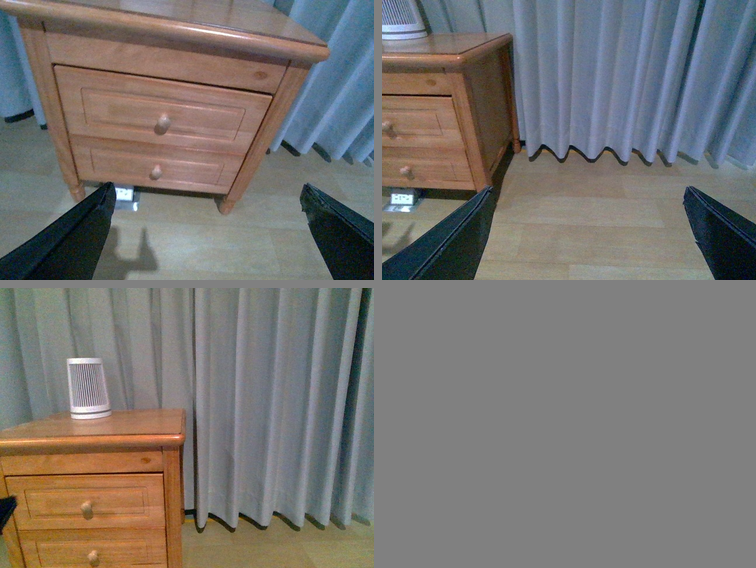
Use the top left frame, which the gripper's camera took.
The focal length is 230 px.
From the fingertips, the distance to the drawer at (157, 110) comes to 0.329 metres.
